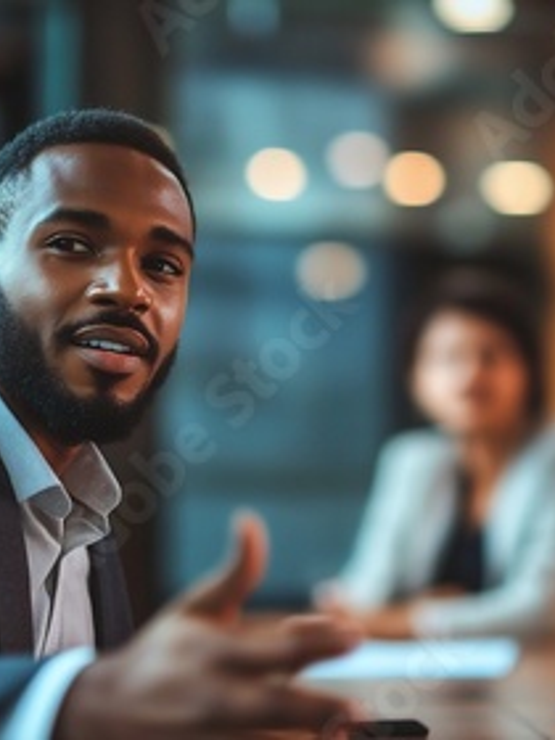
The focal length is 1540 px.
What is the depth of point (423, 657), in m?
2.336
